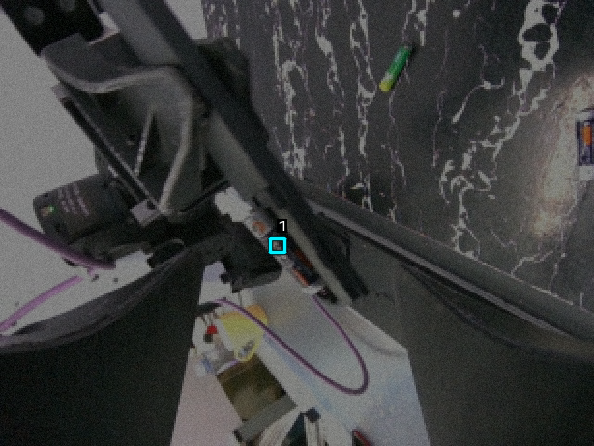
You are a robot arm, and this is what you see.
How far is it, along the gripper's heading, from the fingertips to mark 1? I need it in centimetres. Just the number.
0.7
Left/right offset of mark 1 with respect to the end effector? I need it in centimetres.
left 0.7
